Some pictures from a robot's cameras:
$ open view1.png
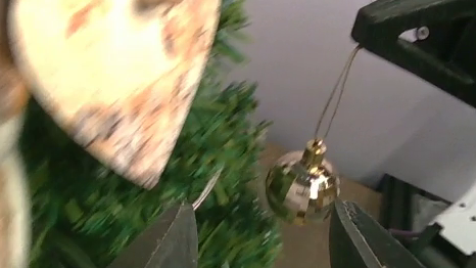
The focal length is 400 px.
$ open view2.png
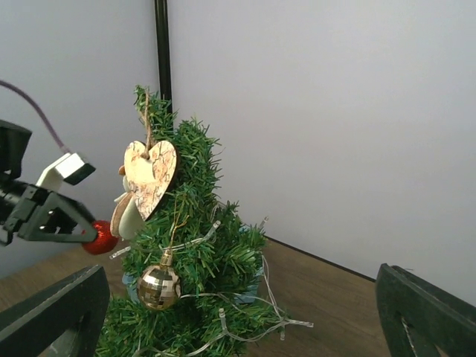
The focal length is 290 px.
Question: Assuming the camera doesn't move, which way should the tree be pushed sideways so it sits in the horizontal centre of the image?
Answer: right

